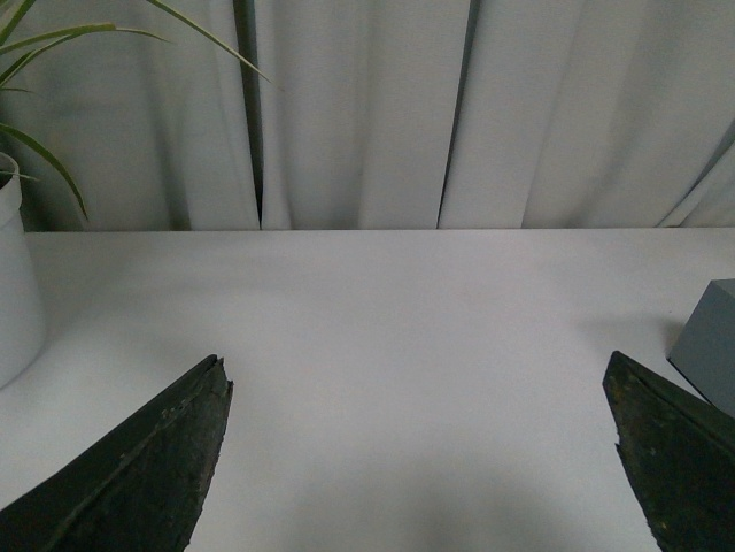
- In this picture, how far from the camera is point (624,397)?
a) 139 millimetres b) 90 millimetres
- b
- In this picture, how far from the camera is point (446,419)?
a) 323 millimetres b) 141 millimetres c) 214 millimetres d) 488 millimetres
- a
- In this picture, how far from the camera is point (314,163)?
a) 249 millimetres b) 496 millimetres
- b
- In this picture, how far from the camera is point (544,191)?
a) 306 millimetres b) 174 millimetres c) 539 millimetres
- c
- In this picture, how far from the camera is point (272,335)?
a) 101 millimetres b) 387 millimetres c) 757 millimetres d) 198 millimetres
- b
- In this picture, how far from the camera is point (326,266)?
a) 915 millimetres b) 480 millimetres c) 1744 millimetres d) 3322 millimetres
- b
